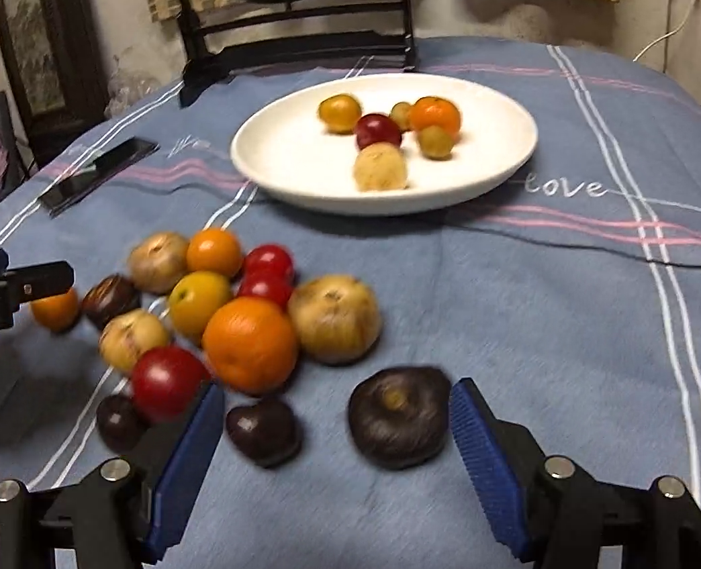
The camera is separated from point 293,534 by 0.140 m.
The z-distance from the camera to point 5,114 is 1.297 m.
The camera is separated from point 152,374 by 0.161 m.
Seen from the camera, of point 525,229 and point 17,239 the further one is point 17,239.
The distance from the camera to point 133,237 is 0.304 m.
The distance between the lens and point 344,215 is 0.286 m.
